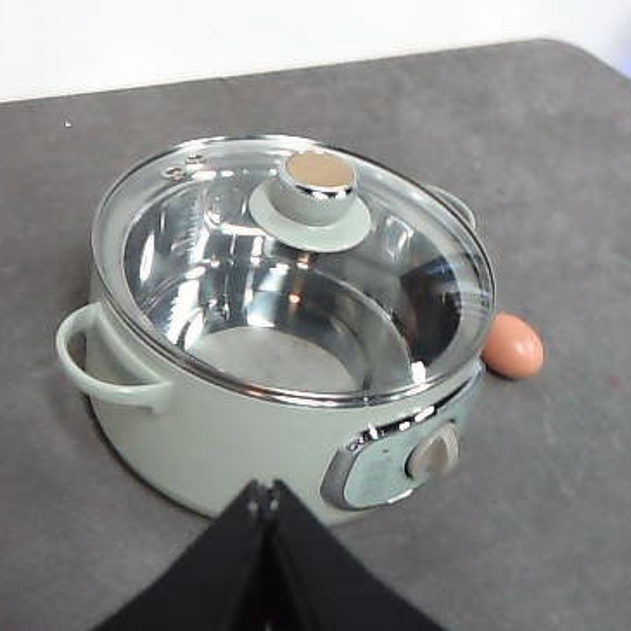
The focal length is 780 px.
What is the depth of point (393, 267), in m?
0.550
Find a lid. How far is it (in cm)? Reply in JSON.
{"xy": [293, 270], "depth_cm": 57.0}
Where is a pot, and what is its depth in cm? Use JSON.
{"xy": [284, 322], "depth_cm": 59.1}
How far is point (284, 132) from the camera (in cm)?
82.8
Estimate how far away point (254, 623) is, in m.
0.113
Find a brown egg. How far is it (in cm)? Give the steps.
Location: (516, 348)
Edge pixels: (504, 376), (526, 323)
Apparent size = sqrt((526 - 504)^2 + (376 - 323)^2) = 57 px
Physical size ≈ 4.5 cm
Distance = focal length * physical size / apparent size = 780 * 4.5 / 57 = 61.6 cm
